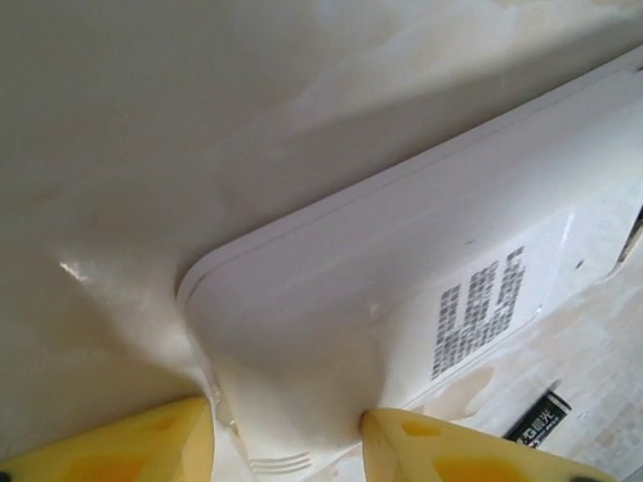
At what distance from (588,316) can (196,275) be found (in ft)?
0.55

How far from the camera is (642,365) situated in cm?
29.0

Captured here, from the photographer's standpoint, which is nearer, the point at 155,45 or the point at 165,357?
the point at 155,45

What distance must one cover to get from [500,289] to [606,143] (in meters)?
0.03

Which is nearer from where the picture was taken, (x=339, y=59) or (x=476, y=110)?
(x=339, y=59)

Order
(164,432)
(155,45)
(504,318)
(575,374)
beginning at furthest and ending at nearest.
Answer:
(575,374) > (504,318) > (164,432) > (155,45)

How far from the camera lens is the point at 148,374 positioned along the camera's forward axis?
3.11 inches

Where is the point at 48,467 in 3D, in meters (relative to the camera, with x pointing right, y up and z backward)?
(-0.036, -0.030, -0.063)

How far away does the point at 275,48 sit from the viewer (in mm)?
62

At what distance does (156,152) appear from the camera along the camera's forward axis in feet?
0.20

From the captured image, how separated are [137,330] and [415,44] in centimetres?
5.9

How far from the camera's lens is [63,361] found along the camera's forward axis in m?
0.07

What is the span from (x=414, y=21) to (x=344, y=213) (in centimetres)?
2.9

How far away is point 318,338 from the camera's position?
0.233 ft

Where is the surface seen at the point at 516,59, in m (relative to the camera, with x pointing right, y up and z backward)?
(0.034, 0.031, -0.090)

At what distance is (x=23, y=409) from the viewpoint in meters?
0.07

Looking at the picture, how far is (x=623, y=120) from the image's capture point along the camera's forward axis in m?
0.09

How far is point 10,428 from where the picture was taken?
0.07m

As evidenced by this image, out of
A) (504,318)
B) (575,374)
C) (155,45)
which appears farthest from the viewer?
(575,374)

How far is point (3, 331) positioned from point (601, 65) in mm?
117

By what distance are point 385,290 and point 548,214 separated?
0.03 m

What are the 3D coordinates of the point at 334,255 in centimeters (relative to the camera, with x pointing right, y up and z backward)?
(0.2, -0.2, -7.1)

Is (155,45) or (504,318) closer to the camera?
(155,45)
